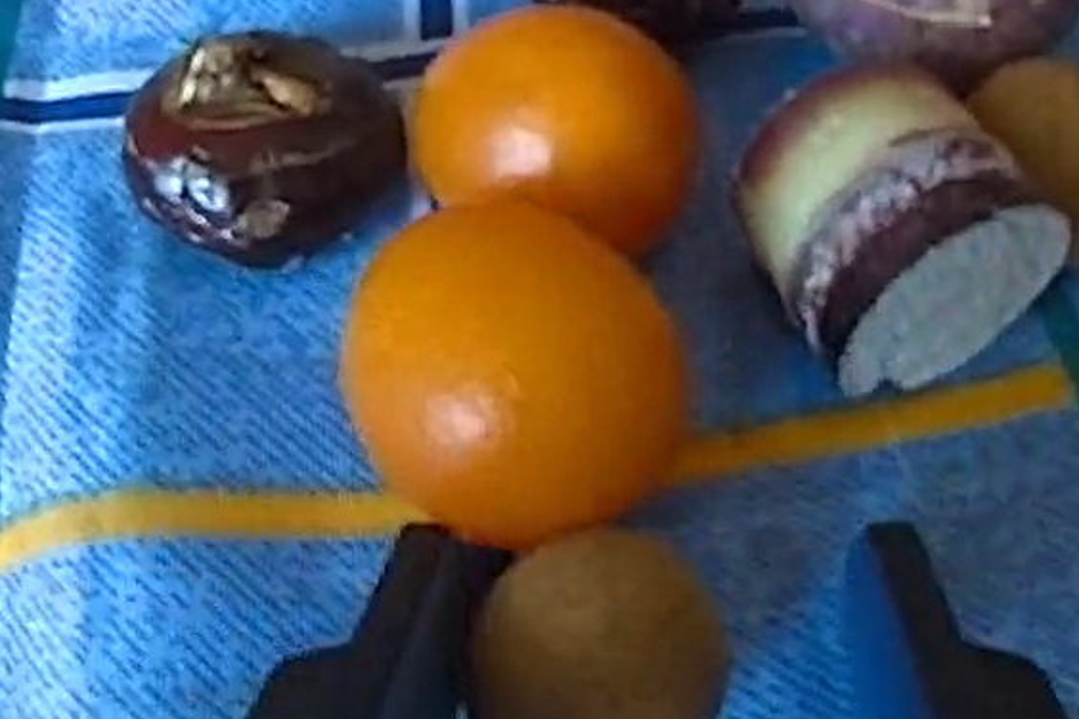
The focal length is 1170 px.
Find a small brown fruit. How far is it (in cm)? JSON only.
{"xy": [599, 662], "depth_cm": 10.2}
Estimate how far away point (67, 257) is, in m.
0.153
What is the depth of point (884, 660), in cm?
9.7
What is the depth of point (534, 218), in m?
0.126
